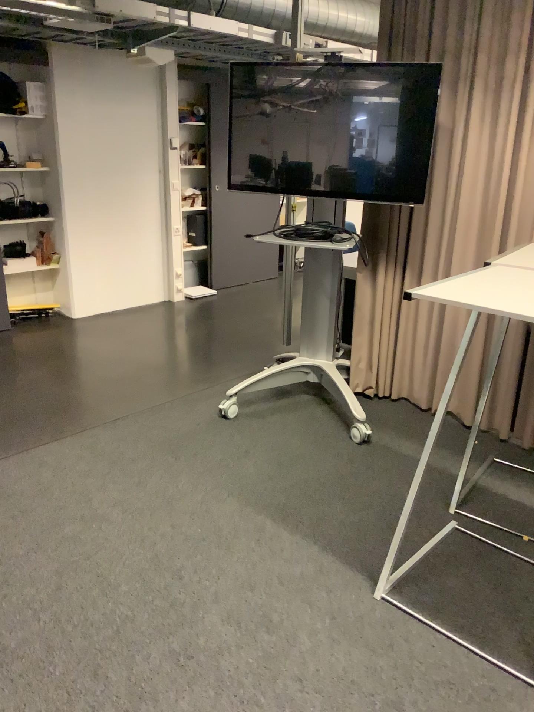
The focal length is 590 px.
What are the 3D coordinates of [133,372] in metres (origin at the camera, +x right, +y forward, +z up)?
(-0.89, 4.00, -0.17)

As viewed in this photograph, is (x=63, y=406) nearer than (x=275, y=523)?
No

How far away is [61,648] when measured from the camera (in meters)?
1.83

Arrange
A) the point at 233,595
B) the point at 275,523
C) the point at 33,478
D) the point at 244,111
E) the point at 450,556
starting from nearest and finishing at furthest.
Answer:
the point at 233,595, the point at 450,556, the point at 275,523, the point at 33,478, the point at 244,111

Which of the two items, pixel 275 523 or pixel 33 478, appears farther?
pixel 33 478

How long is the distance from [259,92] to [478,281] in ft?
6.14

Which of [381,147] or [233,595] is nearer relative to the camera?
[233,595]

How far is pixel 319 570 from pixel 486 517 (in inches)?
32.0

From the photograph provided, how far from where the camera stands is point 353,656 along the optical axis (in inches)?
71.7

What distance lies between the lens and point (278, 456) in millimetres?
2990

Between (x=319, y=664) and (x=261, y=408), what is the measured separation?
1.82 m

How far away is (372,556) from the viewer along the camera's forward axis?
7.45 ft

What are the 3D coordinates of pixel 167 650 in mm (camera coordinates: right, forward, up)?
(-305, 1825, -933)

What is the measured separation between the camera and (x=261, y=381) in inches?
139

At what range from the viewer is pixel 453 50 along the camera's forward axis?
2.94 m

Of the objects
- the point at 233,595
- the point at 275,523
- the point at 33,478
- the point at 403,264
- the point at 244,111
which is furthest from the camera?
the point at 403,264

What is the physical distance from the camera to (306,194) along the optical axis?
10.4ft

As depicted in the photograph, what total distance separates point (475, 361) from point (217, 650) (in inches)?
71.3

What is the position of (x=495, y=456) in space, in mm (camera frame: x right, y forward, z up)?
(1161, 3000, -547)

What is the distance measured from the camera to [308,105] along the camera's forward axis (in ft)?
9.98

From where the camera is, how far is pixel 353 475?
112 inches

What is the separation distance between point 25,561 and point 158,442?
100cm

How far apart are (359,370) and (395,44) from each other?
1.85 metres
